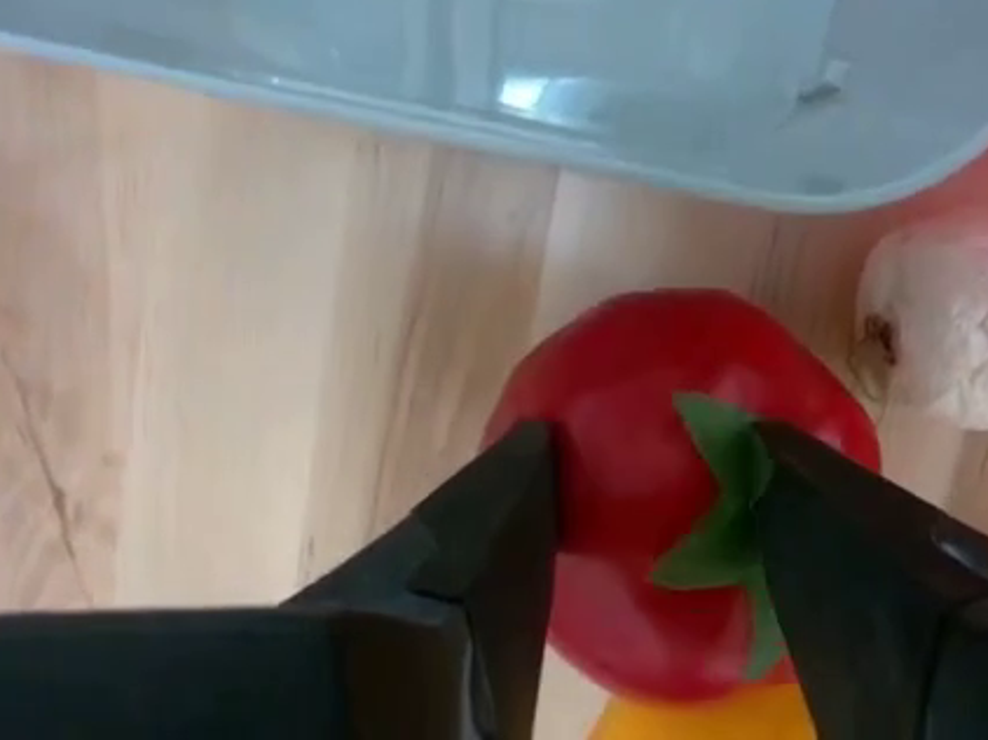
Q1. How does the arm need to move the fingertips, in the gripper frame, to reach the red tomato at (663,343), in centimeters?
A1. right 0.1, up 1.7, forward 0.3

